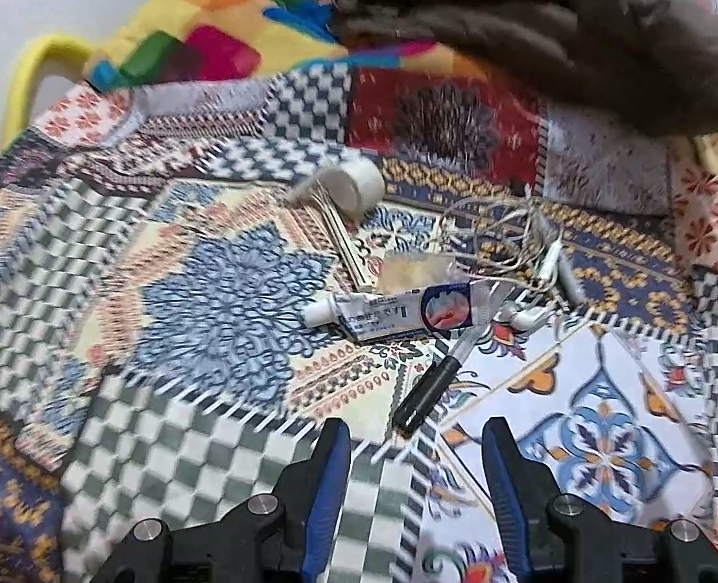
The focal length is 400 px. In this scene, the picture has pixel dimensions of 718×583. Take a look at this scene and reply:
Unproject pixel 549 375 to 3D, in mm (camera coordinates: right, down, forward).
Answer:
(110, 48, 209)

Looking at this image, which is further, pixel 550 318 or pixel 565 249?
pixel 565 249

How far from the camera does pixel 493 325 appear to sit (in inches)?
9.03

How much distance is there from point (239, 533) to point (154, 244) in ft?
0.825

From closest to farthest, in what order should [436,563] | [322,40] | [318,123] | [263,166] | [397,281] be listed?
[436,563] → [397,281] → [263,166] → [318,123] → [322,40]

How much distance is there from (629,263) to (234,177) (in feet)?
1.092

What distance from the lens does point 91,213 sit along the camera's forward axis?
11.55 inches

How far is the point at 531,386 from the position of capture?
20.6cm

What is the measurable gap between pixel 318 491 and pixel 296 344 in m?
0.139

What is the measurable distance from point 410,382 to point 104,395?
0.592ft

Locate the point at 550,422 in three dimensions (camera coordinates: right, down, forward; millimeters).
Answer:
(104, 71, 192)

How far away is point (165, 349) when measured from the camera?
0.214 meters

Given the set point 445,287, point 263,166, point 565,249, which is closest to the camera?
point 445,287

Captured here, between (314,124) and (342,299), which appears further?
(314,124)

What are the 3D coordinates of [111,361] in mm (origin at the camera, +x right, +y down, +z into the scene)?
(-155, 38, 209)

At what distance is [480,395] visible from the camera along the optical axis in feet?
0.664

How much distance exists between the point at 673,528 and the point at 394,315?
0.178 meters

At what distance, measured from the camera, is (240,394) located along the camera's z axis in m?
0.200

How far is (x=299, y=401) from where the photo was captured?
19.9 centimetres

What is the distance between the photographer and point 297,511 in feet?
0.248

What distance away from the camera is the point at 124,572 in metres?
0.054

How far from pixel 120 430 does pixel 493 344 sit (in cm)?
22.1

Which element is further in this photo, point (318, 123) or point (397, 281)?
point (318, 123)
